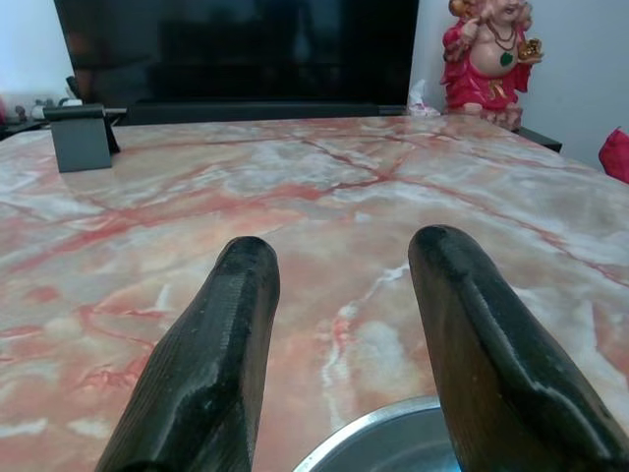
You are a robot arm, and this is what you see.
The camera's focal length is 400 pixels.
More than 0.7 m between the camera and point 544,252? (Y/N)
N
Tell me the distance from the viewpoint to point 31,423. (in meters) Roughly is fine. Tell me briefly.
Approximately 0.20 m.
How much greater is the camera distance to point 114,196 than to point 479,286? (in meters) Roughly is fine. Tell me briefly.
Just about 0.37 m.
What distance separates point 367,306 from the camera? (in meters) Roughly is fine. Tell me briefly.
About 0.28 m from the camera.
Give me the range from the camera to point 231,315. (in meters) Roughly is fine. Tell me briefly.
It's 0.07 m away.
